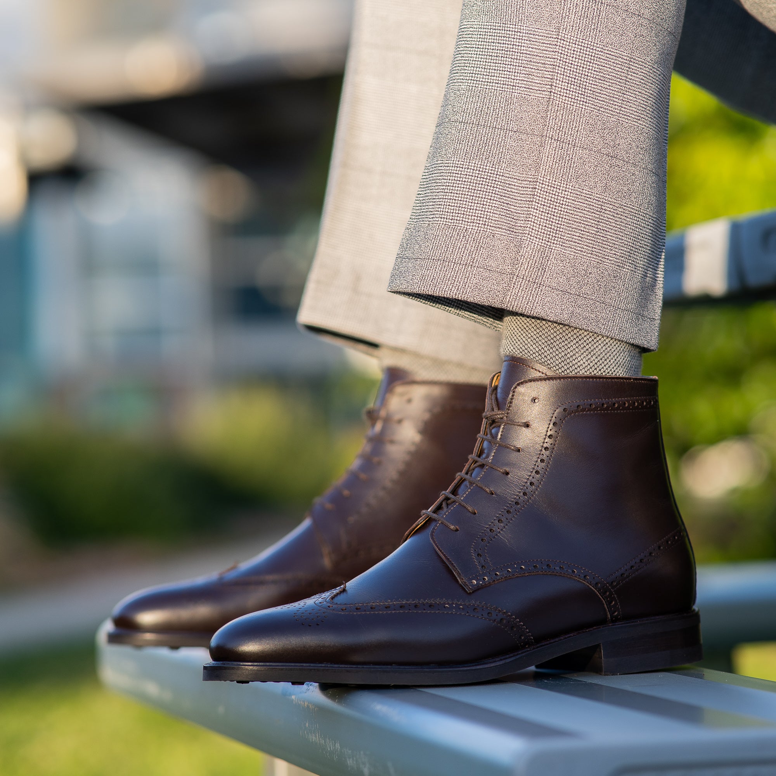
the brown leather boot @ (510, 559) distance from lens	855 mm
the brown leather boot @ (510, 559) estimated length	300 mm
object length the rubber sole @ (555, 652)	295 mm
